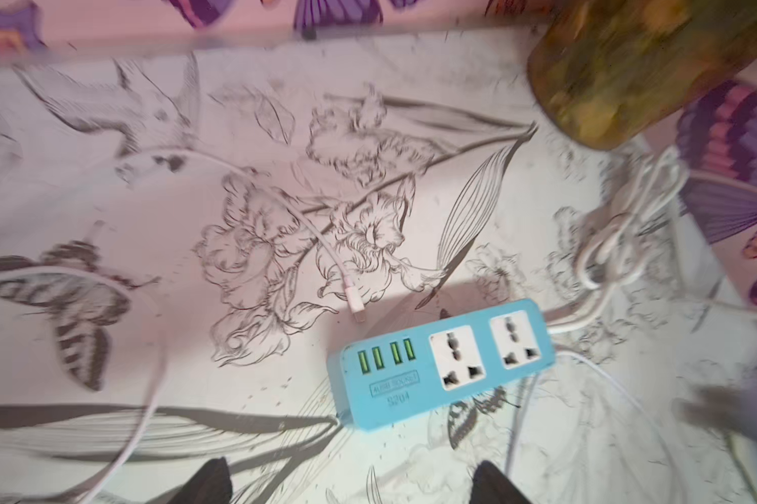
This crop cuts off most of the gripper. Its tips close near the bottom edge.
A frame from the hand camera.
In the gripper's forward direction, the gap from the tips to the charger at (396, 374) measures 9.8 cm.
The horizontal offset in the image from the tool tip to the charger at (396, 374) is 2.6 cm to the right.
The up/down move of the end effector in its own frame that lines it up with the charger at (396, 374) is 4.8 cm down.
